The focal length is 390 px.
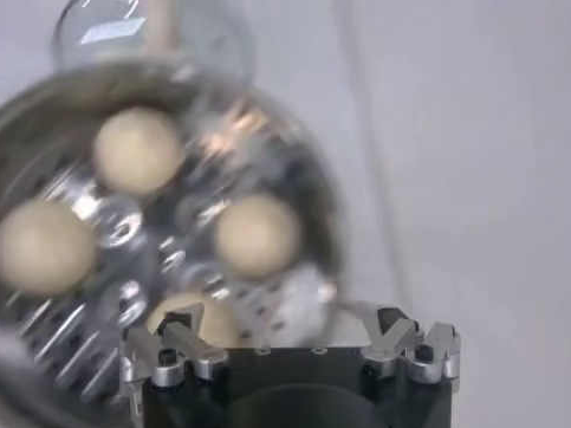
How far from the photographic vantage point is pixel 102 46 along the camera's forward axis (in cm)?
55.6

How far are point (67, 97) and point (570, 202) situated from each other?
0.774 meters

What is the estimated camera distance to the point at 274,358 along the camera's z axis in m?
0.158

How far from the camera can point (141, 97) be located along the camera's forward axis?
0.348m

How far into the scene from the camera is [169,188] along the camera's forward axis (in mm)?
372

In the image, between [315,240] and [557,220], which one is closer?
[315,240]

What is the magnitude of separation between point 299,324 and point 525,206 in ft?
1.681

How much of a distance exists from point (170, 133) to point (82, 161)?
0.087 meters

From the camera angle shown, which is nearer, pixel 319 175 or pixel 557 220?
pixel 319 175

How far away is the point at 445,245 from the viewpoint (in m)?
0.598

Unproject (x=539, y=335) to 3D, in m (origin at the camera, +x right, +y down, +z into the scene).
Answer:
(0.374, 0.179, 0.586)

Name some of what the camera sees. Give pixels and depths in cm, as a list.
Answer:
- tray [180, 224]: 36.4 cm

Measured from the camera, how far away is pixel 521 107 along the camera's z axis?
744 mm

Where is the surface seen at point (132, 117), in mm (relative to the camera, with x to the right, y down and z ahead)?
(-137, -86, 344)

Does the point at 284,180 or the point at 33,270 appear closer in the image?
the point at 33,270

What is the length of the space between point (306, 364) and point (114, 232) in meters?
0.253

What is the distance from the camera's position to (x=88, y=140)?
1.165 feet

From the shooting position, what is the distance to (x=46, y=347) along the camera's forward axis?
0.296 m
